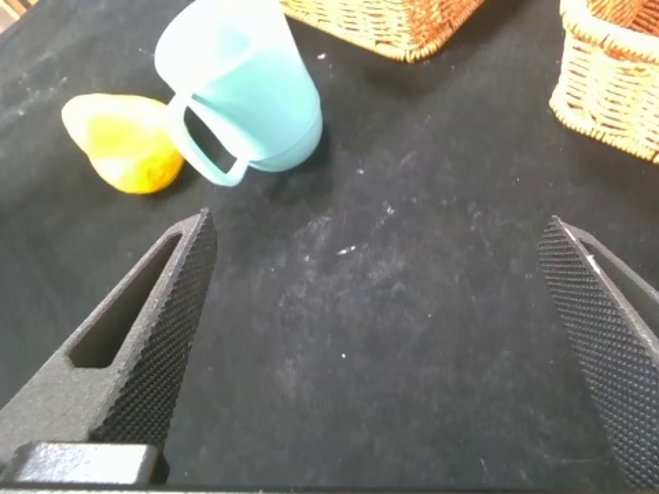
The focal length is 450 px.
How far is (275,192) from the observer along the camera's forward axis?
1.033 feet

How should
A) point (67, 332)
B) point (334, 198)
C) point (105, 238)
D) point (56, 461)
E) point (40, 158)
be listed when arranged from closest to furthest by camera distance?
point (56, 461)
point (334, 198)
point (67, 332)
point (105, 238)
point (40, 158)

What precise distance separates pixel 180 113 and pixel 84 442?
211 mm

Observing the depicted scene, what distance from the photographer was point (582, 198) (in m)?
0.24

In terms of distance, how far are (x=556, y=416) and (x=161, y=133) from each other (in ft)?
1.00

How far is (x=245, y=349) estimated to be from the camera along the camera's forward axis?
0.877 ft

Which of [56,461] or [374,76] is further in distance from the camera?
[374,76]

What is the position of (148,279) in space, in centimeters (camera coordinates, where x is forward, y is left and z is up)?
(10.4, 4.1, -0.7)

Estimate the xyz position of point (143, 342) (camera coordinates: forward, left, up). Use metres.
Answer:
(0.086, 0.035, -0.018)

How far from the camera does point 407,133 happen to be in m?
0.30

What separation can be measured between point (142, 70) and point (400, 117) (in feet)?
0.94

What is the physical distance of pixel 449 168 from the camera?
0.902ft

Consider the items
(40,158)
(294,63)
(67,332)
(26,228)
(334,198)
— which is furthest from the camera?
(40,158)

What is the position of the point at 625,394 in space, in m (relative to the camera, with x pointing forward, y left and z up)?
(0.087, -0.060, -0.030)

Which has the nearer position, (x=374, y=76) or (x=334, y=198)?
(x=334, y=198)

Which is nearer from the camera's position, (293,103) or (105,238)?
(293,103)

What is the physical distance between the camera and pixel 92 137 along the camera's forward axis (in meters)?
0.31

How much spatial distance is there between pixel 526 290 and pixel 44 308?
338mm

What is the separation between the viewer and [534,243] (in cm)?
23.5

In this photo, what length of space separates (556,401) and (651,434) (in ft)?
0.44

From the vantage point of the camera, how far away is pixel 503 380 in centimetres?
21.1

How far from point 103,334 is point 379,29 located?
30.0 cm

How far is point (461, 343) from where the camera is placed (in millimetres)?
225
